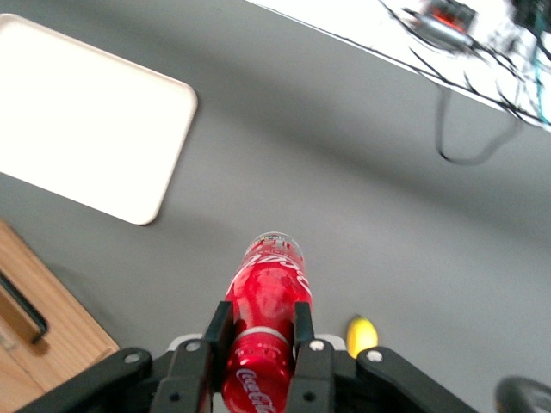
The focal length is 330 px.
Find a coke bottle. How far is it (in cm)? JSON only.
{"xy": [266, 318], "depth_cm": 14.2}
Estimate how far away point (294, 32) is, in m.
0.578
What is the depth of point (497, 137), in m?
0.590
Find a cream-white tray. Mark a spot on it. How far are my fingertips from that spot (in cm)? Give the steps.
Where the fingertips would meet: pixel (258, 320), depth ≈ 15.5 cm
Cream-white tray: pixel (82, 117), depth ≈ 59.2 cm
Ahead = object depth - fingertip depth = 59.2 - 15.5 = 43.7 cm
Right of the fingertips ≈ -34.6 cm
Down from the fingertips ≈ -21.5 cm
Distance = √(ahead² + right² + down²) = √(43.7² + (-34.6)² + (-21.5)²) = 59.7 cm
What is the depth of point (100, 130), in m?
0.594
